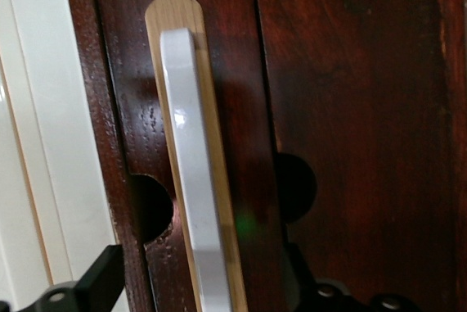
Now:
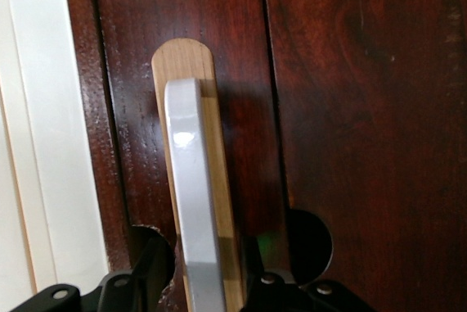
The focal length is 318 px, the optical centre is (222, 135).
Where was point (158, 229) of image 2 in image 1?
[155, 177]
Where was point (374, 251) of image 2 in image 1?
[353, 191]
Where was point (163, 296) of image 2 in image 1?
[162, 240]
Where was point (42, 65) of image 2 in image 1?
[39, 22]
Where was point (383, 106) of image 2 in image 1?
[360, 56]
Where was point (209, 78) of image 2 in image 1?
[200, 31]
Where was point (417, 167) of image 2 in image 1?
[391, 112]
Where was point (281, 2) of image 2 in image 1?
out of view
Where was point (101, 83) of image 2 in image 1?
[96, 38]
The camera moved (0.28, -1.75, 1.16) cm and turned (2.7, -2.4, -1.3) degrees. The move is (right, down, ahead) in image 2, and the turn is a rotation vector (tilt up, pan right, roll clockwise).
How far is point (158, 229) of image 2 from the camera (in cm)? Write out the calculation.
Match in image 1: (155, 177)
Lens distortion: small
With the camera's turn undone = (155, 177) rotated by (-2.7, 2.4, 1.3) degrees = (167, 191)
Shift in y = 191 − 229 = -38 px
Pixels from centre = 191 − 135 = 56 px
Depth = (focal length × move down − pixels from centre × move ahead) / shift = (318 × (-1.75) − 56 × 1.16) / (-38) = (-556.5 − 64.96) / (-38) = -621.46 / (-38) = 16.4 cm
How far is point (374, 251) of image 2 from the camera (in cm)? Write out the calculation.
Match in image 1: (353, 191)
Lens distortion: small
With the camera's turn undone = (353, 191) rotated by (-2.7, 2.4, 1.3) degrees = (369, 211)
Shift in y = 211 − 251 = -40 px
Pixels from centre = 211 − 135 = 76 px
Depth = (focal length × move down − pixels from centre × move ahead) / shift = (318 × (-1.75) − 76 × 1.16) / (-40) = (-556.5 − 88.16) / (-40) = -644.66 / (-40) = 16.1 cm
